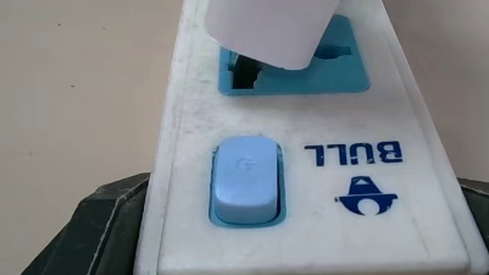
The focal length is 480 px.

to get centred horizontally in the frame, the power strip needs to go left.
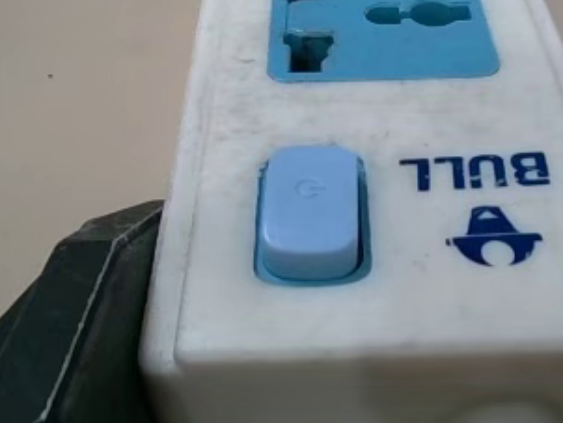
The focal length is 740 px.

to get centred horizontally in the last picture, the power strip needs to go left.
